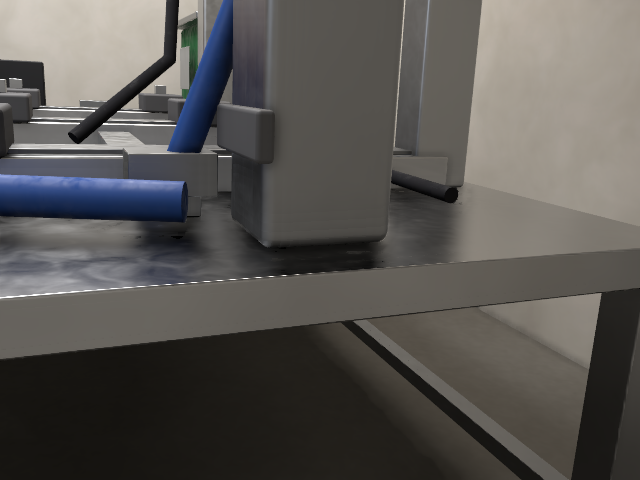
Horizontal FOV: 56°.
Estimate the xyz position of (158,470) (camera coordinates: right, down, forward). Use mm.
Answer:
(-478, 682, 1796)

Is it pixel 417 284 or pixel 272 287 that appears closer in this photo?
pixel 272 287

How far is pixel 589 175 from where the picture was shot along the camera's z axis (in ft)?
8.37

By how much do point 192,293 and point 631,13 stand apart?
2.25 metres

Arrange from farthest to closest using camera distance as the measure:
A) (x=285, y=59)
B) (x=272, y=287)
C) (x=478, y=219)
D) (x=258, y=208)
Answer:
(x=478, y=219), (x=258, y=208), (x=285, y=59), (x=272, y=287)

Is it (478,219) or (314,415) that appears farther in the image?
(314,415)

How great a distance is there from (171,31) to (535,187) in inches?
69.02

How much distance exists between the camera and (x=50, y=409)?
210.0 centimetres

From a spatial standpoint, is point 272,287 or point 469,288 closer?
point 272,287

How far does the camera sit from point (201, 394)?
2.25 meters

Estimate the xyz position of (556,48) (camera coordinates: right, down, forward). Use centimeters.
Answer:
(104.5, -84.7, 268.5)

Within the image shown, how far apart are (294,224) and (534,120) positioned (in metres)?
2.20

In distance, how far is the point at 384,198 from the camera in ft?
3.35

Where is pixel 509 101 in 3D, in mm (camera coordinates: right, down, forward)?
(931, -680, 2984)

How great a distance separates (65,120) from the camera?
2.32 m

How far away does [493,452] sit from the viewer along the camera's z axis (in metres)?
1.63

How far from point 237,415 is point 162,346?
677mm

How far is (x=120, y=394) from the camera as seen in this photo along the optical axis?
7.289 feet

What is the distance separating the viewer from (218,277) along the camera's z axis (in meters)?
0.82

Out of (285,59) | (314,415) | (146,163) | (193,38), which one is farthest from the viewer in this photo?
(193,38)

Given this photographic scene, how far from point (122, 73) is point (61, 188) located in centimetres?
459.4

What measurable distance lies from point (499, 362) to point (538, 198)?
78.9 cm

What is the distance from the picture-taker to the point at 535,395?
92.84 inches
